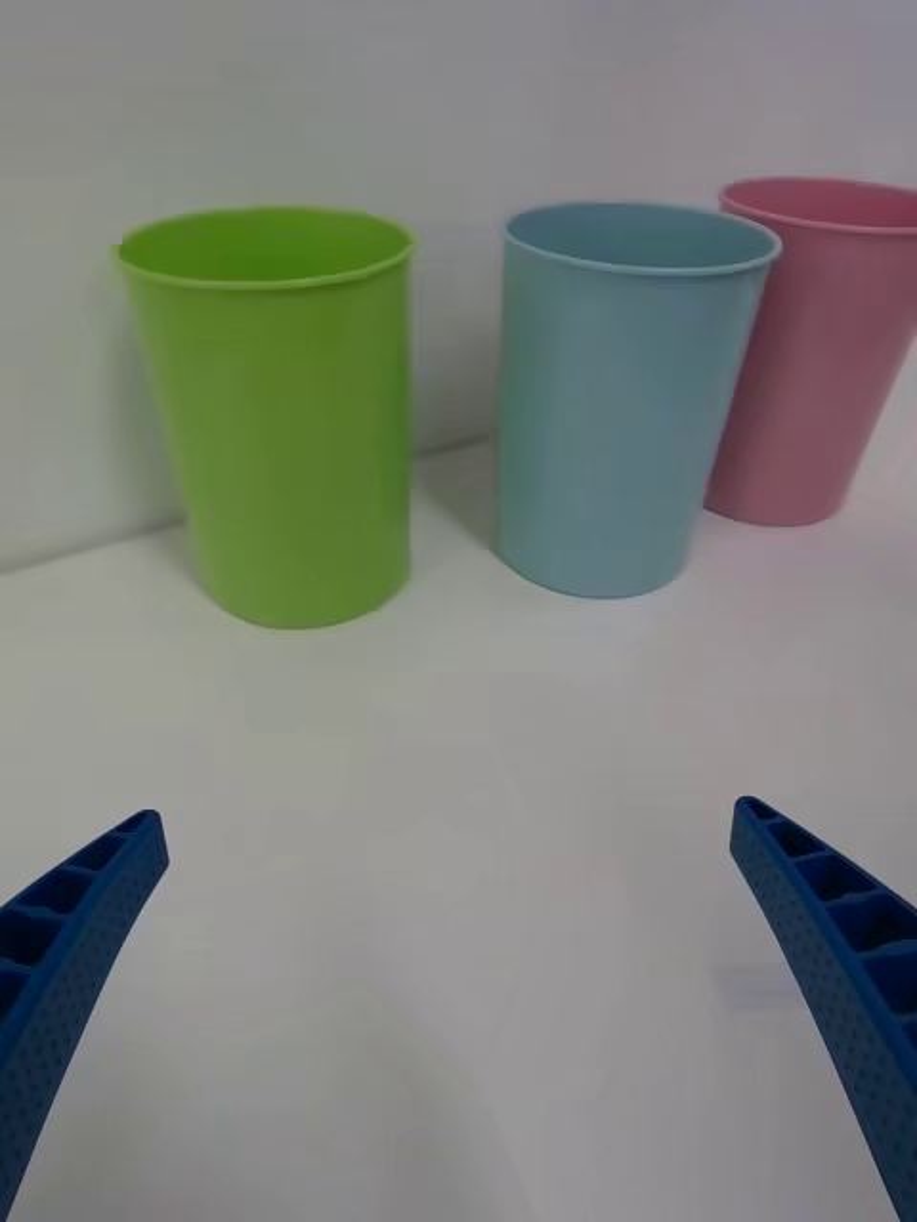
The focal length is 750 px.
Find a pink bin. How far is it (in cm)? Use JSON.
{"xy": [841, 308], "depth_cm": 49.2}
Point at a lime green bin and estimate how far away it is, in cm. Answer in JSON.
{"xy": [277, 375], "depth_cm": 38.7}
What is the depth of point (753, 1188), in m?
0.263
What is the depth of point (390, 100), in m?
0.496
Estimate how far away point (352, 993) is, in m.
0.314
